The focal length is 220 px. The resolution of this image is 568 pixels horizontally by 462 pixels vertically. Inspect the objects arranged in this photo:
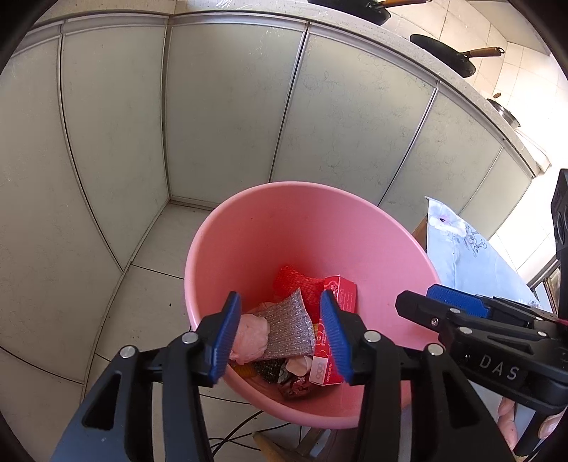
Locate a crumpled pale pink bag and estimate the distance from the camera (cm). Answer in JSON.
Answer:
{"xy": [250, 337], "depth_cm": 23.4}

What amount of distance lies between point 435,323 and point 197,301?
142 millimetres

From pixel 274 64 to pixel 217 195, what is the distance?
19.26 inches

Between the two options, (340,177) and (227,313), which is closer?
(227,313)

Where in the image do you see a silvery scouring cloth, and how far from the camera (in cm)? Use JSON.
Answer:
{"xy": [287, 326], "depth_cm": 25.9}

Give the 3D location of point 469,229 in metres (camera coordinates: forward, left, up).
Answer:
(0.263, -0.308, 0.019)

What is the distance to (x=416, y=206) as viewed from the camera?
713 millimetres

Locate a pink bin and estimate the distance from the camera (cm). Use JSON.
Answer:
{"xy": [284, 185], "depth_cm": 21.6}

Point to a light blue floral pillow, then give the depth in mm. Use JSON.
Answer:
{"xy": [461, 248], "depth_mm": 234}

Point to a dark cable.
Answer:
(232, 432)

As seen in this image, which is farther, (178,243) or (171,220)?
(171,220)

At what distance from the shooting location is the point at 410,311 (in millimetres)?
122

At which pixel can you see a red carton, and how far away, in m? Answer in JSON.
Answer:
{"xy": [341, 291], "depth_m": 0.256}

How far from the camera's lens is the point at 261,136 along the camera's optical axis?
1.927ft

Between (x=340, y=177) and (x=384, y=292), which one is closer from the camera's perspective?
(x=384, y=292)

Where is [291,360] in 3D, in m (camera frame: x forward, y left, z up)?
(0.248, -0.011, -0.150)

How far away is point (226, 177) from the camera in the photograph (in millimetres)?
699

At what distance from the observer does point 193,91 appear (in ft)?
1.57

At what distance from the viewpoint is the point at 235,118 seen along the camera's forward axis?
1.796 ft

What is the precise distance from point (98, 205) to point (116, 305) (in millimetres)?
313

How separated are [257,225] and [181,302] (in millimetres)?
475

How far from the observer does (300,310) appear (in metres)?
0.26

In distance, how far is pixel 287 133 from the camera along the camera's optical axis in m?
0.58
